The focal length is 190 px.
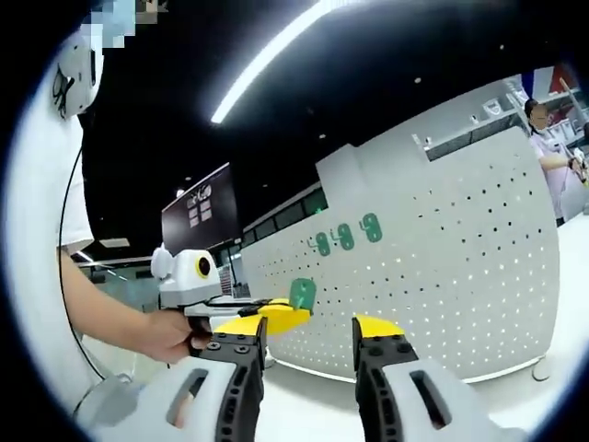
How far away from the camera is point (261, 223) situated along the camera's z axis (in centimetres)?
501.0

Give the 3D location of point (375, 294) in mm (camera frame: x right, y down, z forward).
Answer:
(114, 110, 289)

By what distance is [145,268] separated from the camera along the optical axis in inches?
159.47

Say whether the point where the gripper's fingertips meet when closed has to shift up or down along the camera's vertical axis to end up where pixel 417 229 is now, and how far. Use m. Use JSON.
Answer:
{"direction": "up", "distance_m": 0.051}

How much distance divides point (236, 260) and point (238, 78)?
16.873ft

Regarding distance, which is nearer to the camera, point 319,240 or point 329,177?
point 319,240

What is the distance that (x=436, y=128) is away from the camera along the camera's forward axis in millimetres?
2012

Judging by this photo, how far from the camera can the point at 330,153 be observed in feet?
10.010

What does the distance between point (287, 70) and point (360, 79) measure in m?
0.853

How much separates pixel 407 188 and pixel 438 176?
0.051 meters

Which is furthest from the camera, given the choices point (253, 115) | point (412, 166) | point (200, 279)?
point (412, 166)

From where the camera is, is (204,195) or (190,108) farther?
(190,108)

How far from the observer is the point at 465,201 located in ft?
0.628

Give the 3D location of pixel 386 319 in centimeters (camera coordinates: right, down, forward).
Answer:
(13.3, 15.2, 27.6)

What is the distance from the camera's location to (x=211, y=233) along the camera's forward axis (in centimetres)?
75.5

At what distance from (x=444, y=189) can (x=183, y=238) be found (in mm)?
1011

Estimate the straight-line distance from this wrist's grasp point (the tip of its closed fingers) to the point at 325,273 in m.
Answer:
0.232

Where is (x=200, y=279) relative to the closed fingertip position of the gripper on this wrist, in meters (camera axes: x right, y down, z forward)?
(-0.134, 0.006, 0.069)

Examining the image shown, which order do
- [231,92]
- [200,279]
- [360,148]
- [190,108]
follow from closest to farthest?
1. [200,279]
2. [231,92]
3. [190,108]
4. [360,148]

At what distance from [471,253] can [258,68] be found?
1.806 meters

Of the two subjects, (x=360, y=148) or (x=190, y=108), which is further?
(x=360, y=148)

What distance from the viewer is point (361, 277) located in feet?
1.005

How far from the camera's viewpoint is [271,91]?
1.752m

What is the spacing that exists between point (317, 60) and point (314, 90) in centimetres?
42.8

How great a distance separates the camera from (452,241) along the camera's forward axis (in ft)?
0.680

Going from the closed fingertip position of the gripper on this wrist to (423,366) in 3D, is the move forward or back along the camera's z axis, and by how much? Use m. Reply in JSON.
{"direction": "back", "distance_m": 0.081}

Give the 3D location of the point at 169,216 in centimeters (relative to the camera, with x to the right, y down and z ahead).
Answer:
(-75.8, -5.5, 89.5)
